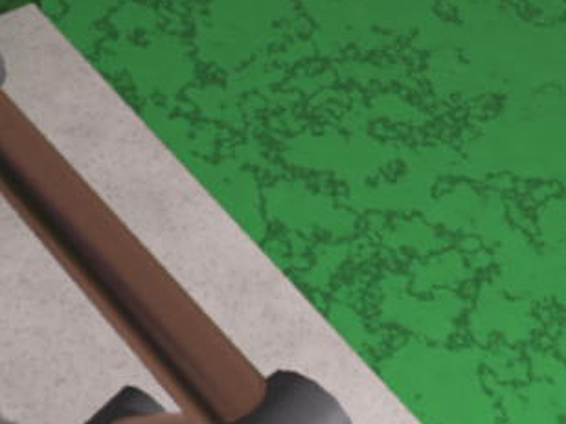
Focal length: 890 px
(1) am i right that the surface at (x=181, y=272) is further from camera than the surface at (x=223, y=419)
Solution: yes
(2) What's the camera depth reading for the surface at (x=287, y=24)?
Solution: 82.2 inches
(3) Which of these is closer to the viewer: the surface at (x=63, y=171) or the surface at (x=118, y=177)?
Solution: the surface at (x=63, y=171)
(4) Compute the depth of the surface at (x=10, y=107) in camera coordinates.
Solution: 21.4 inches
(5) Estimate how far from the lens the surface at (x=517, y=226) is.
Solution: 74.8 inches
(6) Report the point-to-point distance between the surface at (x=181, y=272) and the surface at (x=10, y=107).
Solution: 12.8 inches
